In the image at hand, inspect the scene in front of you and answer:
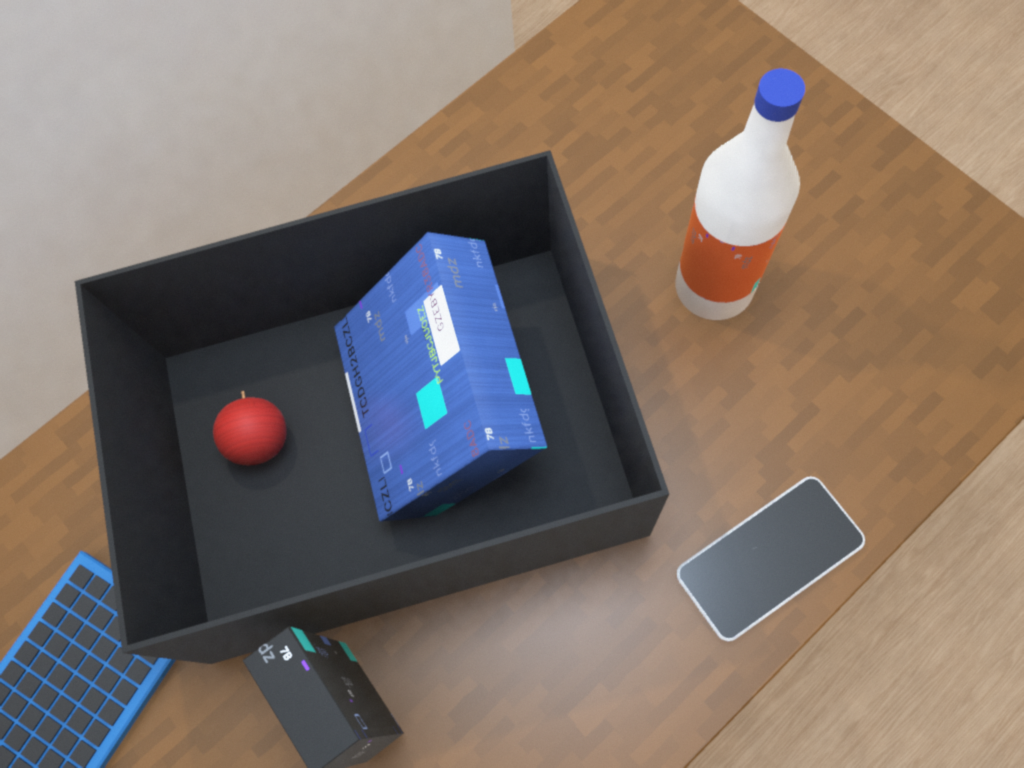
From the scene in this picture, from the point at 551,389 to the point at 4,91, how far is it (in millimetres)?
634

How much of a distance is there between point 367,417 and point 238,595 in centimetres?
19.6

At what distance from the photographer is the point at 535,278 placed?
0.91 meters

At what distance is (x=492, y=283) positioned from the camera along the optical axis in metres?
0.77

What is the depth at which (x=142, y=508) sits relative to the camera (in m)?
0.74

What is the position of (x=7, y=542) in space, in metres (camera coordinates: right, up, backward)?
(-0.465, -0.146, -0.852)

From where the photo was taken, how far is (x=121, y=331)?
0.81 meters

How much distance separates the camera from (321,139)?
1.35m

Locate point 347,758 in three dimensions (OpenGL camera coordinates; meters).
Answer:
(-0.117, -0.266, -0.656)

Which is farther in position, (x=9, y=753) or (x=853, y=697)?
(x=853, y=697)

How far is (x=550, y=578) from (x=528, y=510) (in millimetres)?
63

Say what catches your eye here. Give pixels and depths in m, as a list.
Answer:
- box (322, 699): 0.622 m
- bottle (742, 205): 0.699 m

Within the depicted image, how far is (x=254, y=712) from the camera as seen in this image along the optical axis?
0.79 meters

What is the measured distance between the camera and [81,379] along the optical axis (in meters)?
1.36

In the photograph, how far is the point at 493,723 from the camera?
77.5 centimetres

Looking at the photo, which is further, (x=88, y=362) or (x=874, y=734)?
(x=874, y=734)

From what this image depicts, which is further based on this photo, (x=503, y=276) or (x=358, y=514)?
(x=503, y=276)

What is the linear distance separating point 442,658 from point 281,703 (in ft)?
0.65
